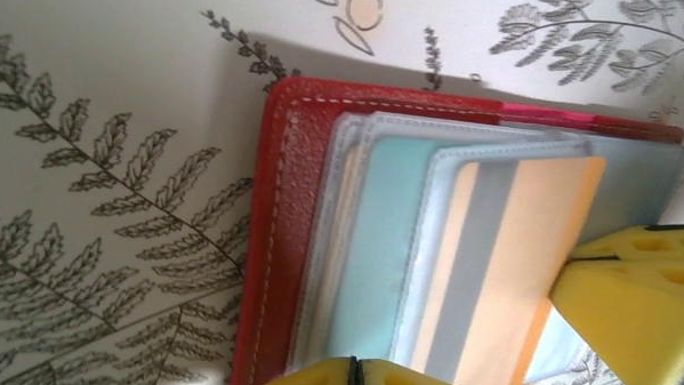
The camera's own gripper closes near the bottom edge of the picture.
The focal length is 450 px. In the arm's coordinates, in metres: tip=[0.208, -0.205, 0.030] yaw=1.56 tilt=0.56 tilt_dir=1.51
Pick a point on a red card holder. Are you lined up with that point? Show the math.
Red card holder: at (275, 226)
Spot straight below the gripper: (331, 347)
Offset right in the picture ~ -0.008 m
Offset up in the picture ~ 0.033 m
Picture right, in the arm's axes = (cos(yaw), sin(yaw)) = (cos(1.56), sin(1.56)) = (0.011, 1.000)
Picture up, in the arm's axes = (-sin(yaw), cos(yaw)) = (-1.000, 0.011)
Move = offset right * picture right + offset up * picture up = -0.008 * (0.011, 1.000) + 0.033 * (-1.000, 0.011) = (-0.033, -0.008) m
Goal = tip + move = (0.208, -0.205) + (-0.033, -0.008) = (0.175, -0.213) m
Distance to move = sqrt((-0.033)**2 + (-0.008)**2) = 0.034 m
Lined up (within 0.02 m)? 0.034 >= 0.02, so no
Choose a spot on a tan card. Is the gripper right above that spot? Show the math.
Tan card: at (516, 259)
Spot straight below the gripper: (331, 347)
Offset right in the picture ~ 0.055 m
Offset up in the picture ~ 0.008 m
Picture right, in the arm's axes = (cos(yaw), sin(yaw)) = (cos(1.56), sin(1.56)) = (0.011, 1.000)
Picture up, in the arm's axes = (-sin(yaw), cos(yaw)) = (-1.000, 0.011)
Move = offset right * picture right + offset up * picture up = 0.055 * (0.011, 1.000) + 0.008 * (-1.000, 0.011) = (-0.007, 0.055) m
Goal = tip + move = (0.208, -0.205) + (-0.007, 0.055) = (0.201, -0.150) m
Distance to move = sqrt((-0.007)**2 + 0.055**2) = 0.055 m
Lined up (within 0.02 m)? 0.055 >= 0.02, so no
